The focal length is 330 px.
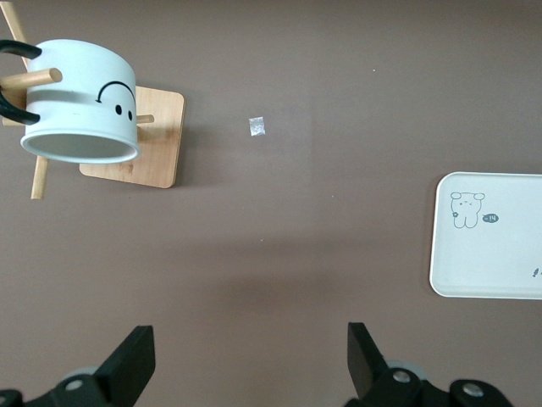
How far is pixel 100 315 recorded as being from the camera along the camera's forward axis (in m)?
0.583

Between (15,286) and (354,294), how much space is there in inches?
23.69

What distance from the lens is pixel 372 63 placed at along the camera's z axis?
544 millimetres

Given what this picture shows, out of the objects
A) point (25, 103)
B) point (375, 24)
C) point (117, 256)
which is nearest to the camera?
point (25, 103)

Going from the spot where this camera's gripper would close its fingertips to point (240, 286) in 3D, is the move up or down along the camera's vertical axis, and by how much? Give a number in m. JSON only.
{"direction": "down", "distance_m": 0.077}

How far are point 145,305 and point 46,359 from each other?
0.210m

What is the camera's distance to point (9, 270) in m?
0.576

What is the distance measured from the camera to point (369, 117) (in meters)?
0.553

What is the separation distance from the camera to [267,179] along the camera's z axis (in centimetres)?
56.2

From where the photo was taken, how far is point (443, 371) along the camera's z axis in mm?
593

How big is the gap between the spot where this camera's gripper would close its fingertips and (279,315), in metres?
0.440

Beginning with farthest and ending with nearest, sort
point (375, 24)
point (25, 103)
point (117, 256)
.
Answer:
1. point (117, 256)
2. point (375, 24)
3. point (25, 103)

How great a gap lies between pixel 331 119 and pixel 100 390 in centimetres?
51.8

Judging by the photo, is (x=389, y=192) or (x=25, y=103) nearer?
(x=25, y=103)

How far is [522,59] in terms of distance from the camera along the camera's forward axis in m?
0.544

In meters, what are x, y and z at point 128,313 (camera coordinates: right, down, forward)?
(-0.260, 0.189, 0.583)

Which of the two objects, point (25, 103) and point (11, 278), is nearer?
point (25, 103)

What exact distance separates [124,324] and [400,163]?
563 mm

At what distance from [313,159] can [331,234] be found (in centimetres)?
13.2

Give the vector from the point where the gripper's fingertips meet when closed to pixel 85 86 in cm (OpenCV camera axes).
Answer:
(-14.8, -16.4, 10.9)

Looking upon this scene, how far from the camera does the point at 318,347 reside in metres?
0.589

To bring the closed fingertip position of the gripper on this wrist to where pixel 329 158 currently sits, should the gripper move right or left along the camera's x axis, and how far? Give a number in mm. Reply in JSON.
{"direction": "right", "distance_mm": 104}

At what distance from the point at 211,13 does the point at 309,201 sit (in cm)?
35.1

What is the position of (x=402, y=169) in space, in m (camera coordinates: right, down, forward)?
(0.221, -0.065, 0.561)

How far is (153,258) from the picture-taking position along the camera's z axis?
22.60 inches

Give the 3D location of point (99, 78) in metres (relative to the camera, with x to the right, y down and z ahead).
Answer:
(-0.150, -0.111, 0.281)
